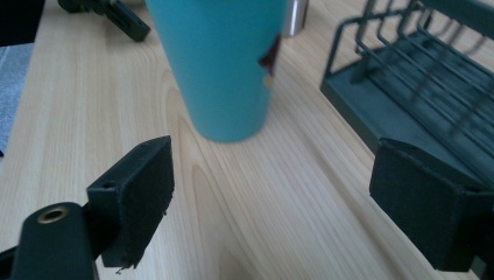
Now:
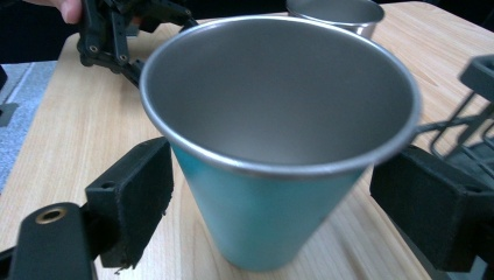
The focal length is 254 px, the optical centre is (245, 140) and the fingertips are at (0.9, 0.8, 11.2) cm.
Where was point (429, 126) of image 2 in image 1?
[349, 19]
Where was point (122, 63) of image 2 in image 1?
[104, 3]
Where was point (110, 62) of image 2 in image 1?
[93, 1]
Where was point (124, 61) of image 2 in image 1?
[105, 1]
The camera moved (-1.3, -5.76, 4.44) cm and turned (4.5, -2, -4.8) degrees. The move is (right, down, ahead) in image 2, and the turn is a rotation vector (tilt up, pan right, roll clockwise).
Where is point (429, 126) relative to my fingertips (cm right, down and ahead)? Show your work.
Same point in image 1: (349, 19)
Lens distortion: small
Corrected for the turn = (349, 19) rotated by (-4.5, 2, 4.8) degrees = (365, 50)
Parallax in y = 50 - 126 = -76 px
Pixels from centre = 50 - 140 = -90 px
Depth = (focal length * move down - pixels from centre * move ahead) / parallax = (254 * (-5.76) - (-90) * 4.44) / (-76) = (-1463.04 - (-399.6)) / (-76) = -1063.44 / (-76) = 14.0 cm
Right of the camera = (x - centre x) * depth / focal length = (429 - 245) * 14.0 / 254 = 10.1 cm
Down from the camera = (y - centre y) * depth / focal length = (126 - 140) * 14.0 / 254 = -0.8 cm
From the fingertips = (right, down, depth) - fingertips = (10.1, -0.8, 14.0) - (0.9, 0.8, 11.2) = (9.2, -1.6, 2.8) cm
Between the fingers? no
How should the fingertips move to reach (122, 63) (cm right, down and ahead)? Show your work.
Same point in image 1: (104, 3)
Lens distortion: small
Corrected for the turn = (104, 3) rotated by (-4.5, 2, 4.8) degrees = (131, 20)
Parallax in y = 20 - 63 = -43 px
Pixels from centre = 20 - 140 = -120 px
Depth = (focal length * move down - pixels from centre * move ahead) / parallax = (254 * (-5.76) - (-120) * 4.44) / (-43) = (-1463.04 - (-532.8)) / (-43) = -930.24 / (-43) = 21.6 cm
Right of the camera = (x - centre x) * depth / focal length = (122 - 245) * 21.6 / 254 = -10.5 cm
Down from the camera = (y - centre y) * depth / focal length = (63 - 140) * 21.6 / 254 = -6.5 cm
From the fingertips = (right, down, depth) - fingertips = (-10.5, -6.5, 21.6) - (0.9, 0.8, 11.2) = (-11.4, -7.3, 10.4) cm
Between the fingers? no
